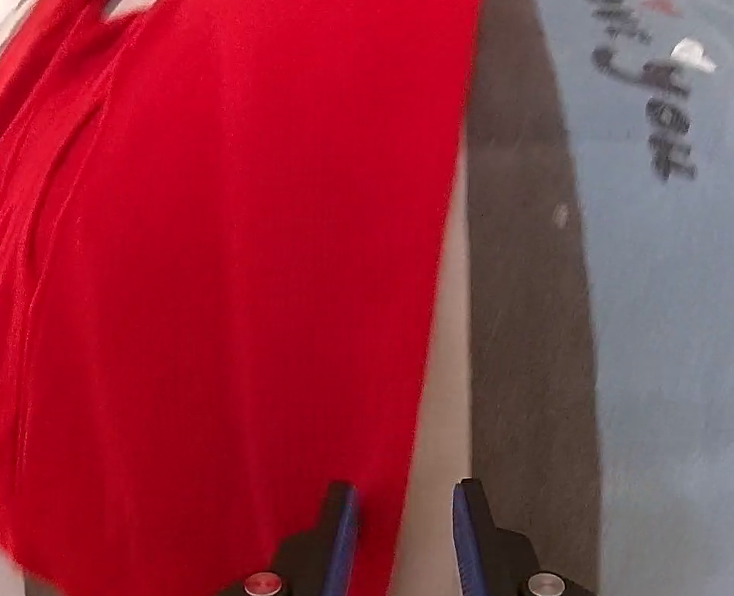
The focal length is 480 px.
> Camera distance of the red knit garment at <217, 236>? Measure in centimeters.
15.2
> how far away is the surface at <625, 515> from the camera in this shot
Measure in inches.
4.1
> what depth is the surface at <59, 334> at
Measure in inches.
6.0
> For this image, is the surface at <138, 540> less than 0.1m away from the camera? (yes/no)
no
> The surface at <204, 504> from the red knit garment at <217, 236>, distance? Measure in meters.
0.084
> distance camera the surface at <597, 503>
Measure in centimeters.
10.7
